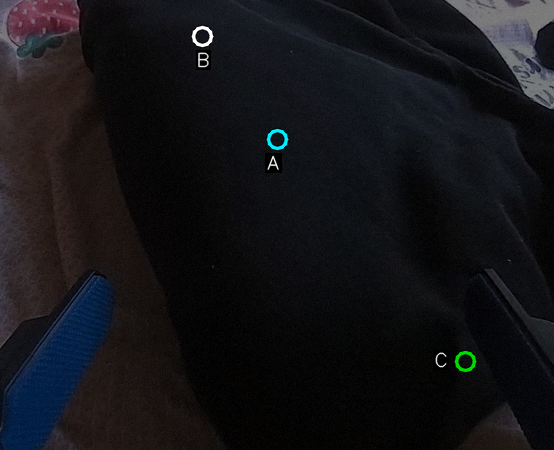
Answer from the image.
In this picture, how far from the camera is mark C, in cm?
10.8 centimetres
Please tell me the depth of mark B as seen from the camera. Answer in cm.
15.1 centimetres
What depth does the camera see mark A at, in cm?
13.2 centimetres
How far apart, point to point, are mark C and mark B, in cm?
14.1 centimetres
